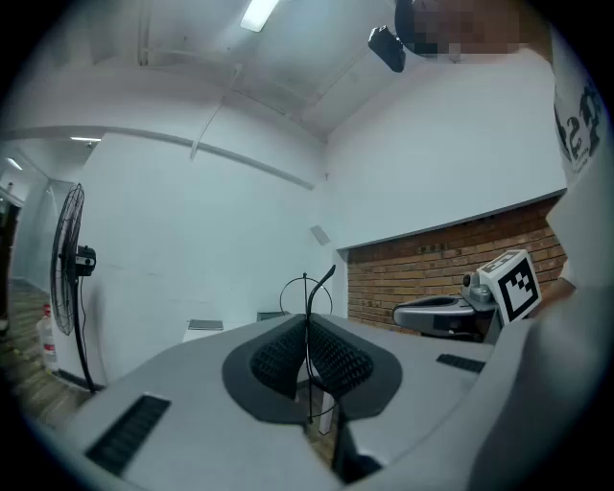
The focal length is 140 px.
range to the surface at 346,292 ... 1502 mm
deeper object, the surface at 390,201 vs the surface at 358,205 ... the surface at 358,205
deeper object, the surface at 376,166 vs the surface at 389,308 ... the surface at 376,166
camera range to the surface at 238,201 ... 1167 mm
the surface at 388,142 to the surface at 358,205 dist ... 749 mm
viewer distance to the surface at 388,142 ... 1183 mm
